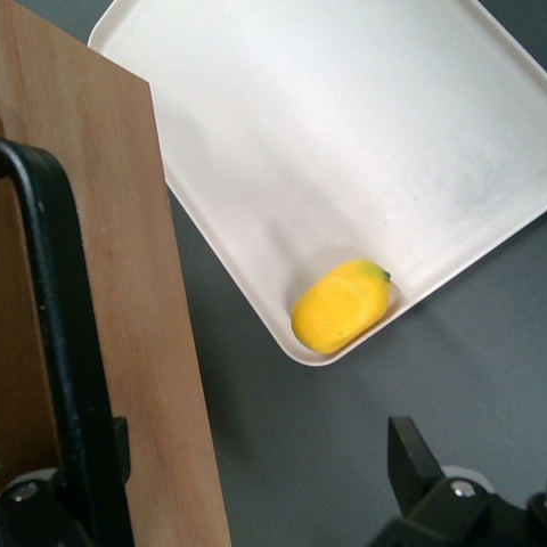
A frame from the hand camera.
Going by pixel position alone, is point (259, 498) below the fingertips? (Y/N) Y
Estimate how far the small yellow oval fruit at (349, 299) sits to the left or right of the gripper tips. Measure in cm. Right by 5.5 centimeters
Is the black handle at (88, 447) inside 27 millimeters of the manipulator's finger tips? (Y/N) N
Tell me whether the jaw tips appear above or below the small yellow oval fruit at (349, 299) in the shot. Below
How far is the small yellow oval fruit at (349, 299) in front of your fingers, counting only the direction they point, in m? ~0.152 meters
